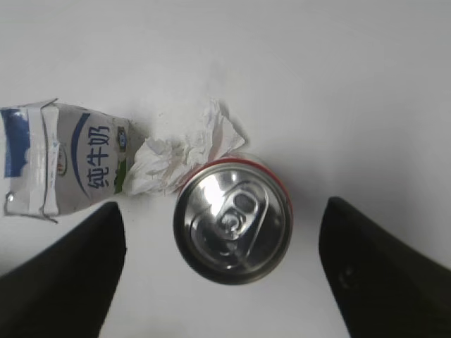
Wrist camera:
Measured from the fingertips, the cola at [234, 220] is 3.4cm away.
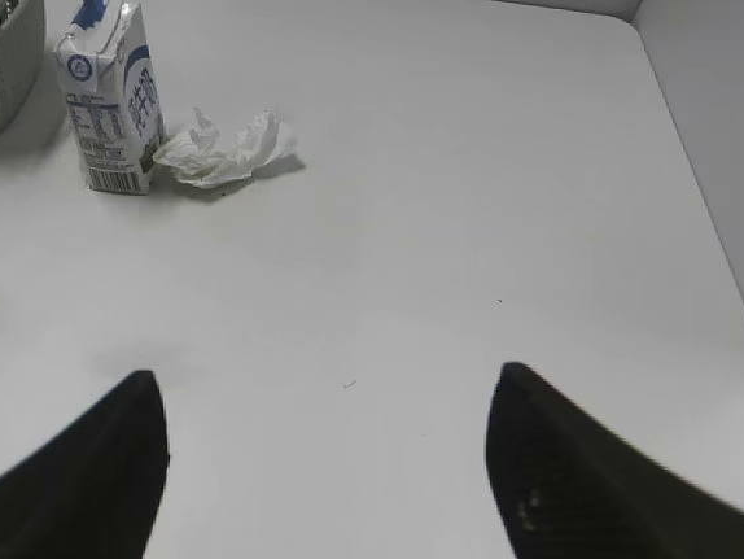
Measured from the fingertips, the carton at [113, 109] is 31.7cm away.
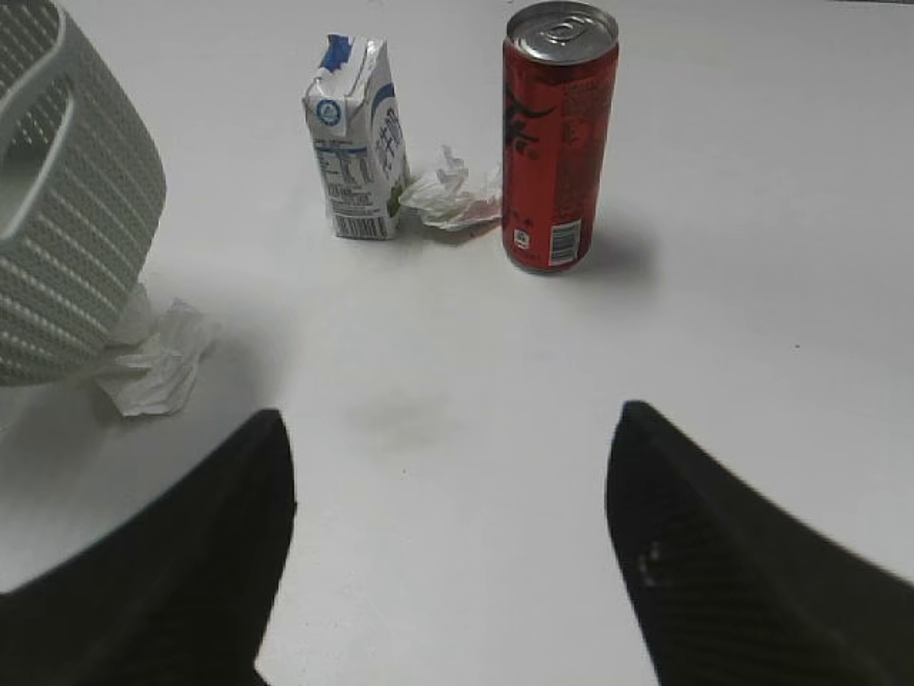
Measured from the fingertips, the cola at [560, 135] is 25.9cm away.
